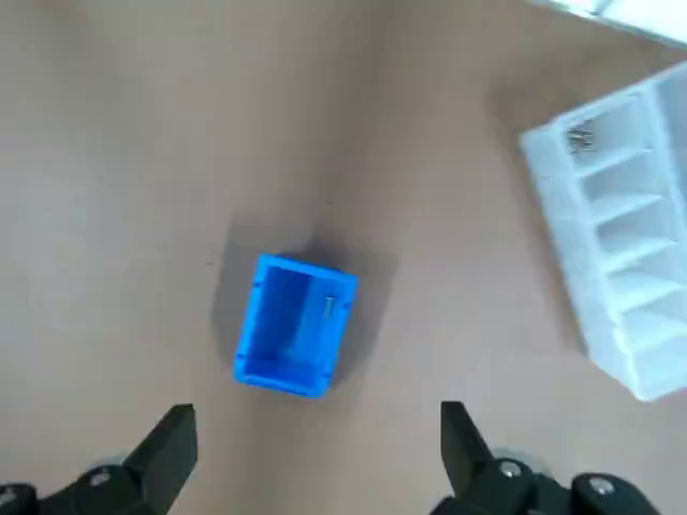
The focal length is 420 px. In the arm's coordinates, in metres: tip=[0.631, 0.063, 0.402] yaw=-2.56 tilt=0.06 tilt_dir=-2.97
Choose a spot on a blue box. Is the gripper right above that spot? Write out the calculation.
Blue box: at (293, 327)
Going straight down, the gripper lands at: (322, 268)
Error right in the picture ≈ -0.040 m
Error up in the picture ≈ -0.091 m
Picture right, in the arm's axes = (cos(yaw), sin(yaw)) = (cos(-2.56), sin(-2.56)) = (-0.836, -0.549)
Picture up, in the arm's axes = (-sin(yaw), cos(yaw)) = (0.549, -0.836)
Move = error right · picture right + error up · picture up = -0.040 · (-0.836, -0.549) + (-0.091) · (0.549, -0.836) = (-0.017, 0.098) m
Goal = tip + move = (0.631, 0.063) + (-0.017, 0.098) = (0.614, 0.161) m
Length of the move = √((-0.017)² + 0.098²) = 0.099 m
Lined up (within 0.02 m)? 0.099 ≥ 0.02, so no
